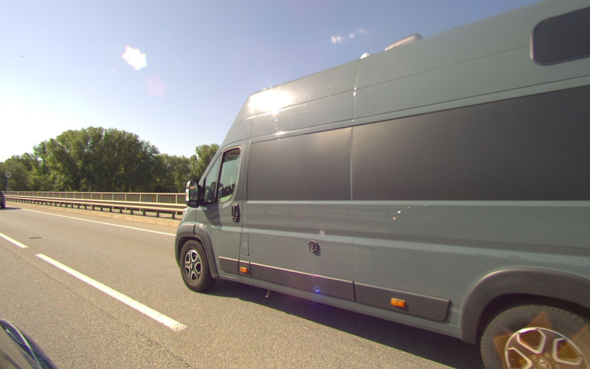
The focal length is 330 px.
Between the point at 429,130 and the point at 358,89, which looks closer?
the point at 429,130

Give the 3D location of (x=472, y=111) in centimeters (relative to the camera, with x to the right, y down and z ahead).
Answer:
(127, -51, 237)

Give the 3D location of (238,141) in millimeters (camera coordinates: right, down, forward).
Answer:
(-698, -520, 4115)

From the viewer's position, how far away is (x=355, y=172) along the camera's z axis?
9.63 ft

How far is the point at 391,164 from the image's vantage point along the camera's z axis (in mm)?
2697

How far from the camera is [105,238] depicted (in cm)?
974

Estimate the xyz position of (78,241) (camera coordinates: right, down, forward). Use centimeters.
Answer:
(-614, 157, 929)

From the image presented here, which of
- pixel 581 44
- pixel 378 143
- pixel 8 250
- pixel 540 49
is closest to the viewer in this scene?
pixel 581 44

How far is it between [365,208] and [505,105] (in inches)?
47.8

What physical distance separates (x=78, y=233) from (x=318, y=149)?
36.0 ft

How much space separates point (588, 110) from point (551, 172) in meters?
0.38

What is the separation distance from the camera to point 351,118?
2.99m

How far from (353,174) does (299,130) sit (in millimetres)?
791

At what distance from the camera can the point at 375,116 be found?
2.82m

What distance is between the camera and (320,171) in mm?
3259

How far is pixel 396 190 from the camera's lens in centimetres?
268

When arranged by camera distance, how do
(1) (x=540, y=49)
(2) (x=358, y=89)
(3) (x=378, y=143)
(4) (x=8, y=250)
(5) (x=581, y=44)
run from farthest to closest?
(4) (x=8, y=250) → (2) (x=358, y=89) → (3) (x=378, y=143) → (1) (x=540, y=49) → (5) (x=581, y=44)

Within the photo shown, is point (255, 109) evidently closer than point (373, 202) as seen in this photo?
No

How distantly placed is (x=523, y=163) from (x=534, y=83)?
51cm

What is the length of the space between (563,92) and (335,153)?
172 cm

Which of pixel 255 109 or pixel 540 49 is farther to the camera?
pixel 255 109

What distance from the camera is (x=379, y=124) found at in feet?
9.21

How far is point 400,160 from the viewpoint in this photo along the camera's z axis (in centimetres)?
266
